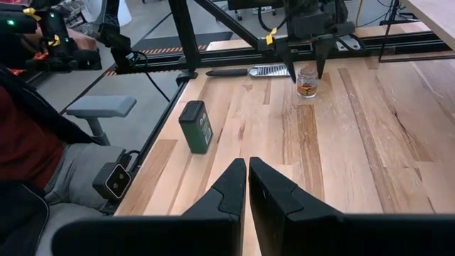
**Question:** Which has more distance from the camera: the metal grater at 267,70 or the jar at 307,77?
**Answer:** The farther one is the metal grater.

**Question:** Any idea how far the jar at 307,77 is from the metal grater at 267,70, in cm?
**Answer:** Approximately 14.7 centimetres.

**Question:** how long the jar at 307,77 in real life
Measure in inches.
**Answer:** Around 3.0 inches, longest side.

